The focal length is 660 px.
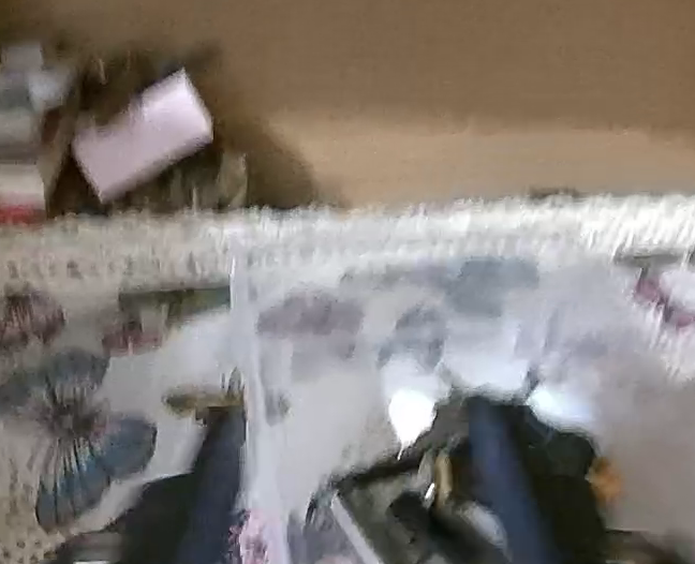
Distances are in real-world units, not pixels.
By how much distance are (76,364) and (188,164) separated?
0.423 ft

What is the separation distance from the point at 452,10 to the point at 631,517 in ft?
1.018

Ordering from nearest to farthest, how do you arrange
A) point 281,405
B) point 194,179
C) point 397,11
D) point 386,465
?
point 386,465
point 281,405
point 194,179
point 397,11

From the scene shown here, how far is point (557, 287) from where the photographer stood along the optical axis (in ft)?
1.241

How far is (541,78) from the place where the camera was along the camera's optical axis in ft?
1.409

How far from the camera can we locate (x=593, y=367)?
33.2cm

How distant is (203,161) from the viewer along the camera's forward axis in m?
0.366

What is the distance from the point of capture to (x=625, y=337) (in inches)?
13.80

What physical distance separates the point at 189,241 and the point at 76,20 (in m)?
0.155

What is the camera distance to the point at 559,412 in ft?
1.007

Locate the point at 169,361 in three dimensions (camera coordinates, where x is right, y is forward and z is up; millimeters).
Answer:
(-86, 309, -39)

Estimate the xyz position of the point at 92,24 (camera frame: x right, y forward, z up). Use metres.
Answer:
(-0.151, 0.347, 0.150)

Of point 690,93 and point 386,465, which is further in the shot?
point 690,93

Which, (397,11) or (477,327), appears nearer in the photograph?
(477,327)

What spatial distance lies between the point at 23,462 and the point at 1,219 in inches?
4.72

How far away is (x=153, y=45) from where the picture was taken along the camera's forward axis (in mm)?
365

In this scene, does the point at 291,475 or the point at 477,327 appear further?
the point at 477,327

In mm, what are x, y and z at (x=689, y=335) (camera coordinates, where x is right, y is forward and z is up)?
(203, 355, -33)

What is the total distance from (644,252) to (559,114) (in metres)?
0.119

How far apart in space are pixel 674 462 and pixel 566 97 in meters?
0.272

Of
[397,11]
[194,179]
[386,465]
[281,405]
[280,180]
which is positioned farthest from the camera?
[280,180]

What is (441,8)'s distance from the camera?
1.265ft

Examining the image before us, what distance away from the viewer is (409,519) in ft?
0.815
